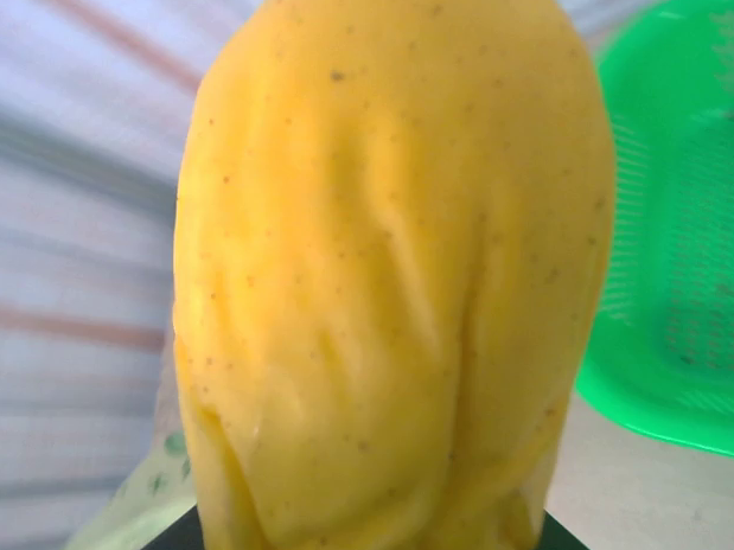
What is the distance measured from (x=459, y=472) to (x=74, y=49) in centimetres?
64.1

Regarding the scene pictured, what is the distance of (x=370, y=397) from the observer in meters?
0.06

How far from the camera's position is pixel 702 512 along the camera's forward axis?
0.29 m

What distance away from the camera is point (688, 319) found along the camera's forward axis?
0.31m

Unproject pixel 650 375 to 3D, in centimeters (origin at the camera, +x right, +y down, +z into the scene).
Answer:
(18.1, 6.4, 29.6)

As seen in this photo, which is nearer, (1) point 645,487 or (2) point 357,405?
(2) point 357,405

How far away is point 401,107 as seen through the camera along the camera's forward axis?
6.4 cm

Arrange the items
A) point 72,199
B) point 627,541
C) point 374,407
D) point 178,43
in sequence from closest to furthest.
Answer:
point 374,407, point 627,541, point 178,43, point 72,199

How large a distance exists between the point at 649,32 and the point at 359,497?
34.1 centimetres

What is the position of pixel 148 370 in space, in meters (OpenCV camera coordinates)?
(-0.372, 0.162, 0.789)

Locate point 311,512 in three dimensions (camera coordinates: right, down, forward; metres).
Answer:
(-0.008, 0.033, 0.065)

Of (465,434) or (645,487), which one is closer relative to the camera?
(465,434)

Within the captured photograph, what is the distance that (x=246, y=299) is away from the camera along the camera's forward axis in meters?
0.07

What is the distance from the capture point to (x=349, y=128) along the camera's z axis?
0.06 metres

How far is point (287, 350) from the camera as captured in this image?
0.209 ft

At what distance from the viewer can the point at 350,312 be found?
0.06 m

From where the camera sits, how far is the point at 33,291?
0.68m

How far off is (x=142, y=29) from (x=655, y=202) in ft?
1.71

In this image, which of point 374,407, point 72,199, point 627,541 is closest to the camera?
point 374,407

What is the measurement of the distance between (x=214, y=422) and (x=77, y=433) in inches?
30.56

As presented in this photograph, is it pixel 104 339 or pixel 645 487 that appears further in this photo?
pixel 104 339

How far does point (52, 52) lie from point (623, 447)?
692 millimetres

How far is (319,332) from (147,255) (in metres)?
0.85
